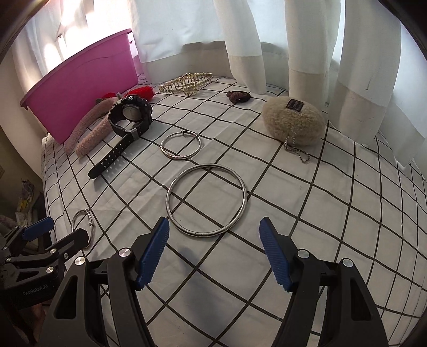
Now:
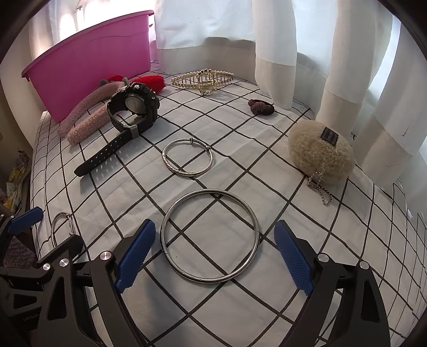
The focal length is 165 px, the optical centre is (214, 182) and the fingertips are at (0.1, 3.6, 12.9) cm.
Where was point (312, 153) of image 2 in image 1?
[281, 121]
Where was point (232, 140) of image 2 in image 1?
[216, 126]
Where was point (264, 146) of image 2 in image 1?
[243, 126]
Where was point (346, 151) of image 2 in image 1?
[312, 113]
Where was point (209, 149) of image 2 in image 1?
[198, 136]
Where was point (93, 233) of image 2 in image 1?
[110, 217]
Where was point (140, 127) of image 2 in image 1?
[139, 130]
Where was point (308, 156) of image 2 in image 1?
[279, 124]
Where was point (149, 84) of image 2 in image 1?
[141, 94]
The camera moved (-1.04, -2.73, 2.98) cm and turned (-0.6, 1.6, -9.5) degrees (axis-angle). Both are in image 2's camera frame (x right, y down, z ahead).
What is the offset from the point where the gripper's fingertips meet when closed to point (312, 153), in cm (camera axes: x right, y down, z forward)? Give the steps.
Same point in image 1: (281, 121)
Lens distortion: too large to triangulate
Depth by eye ~ 12.2 cm
Right of the camera ~ 8.4 cm
Down from the camera ~ -2.4 cm
From the fingertips = (right, down, depth) - fingertips = (8.4, -2.4, 12.2) - (0.1, 3.6, 12.9) = (8.3, -6.0, -0.7) cm
Between the fingers? no
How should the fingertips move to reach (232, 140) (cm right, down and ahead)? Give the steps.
Same point in image 1: (216, 126)
Lens distortion: too large to triangulate
Depth by eye ~ 17.1 cm
Right of the camera ~ 1.9 cm
Down from the camera ~ -4.5 cm
From the fingertips = (right, down, depth) - fingertips = (1.9, -4.5, 17.1) - (0.1, 3.6, 12.9) = (1.8, -8.1, 4.2) cm
Between the fingers? no
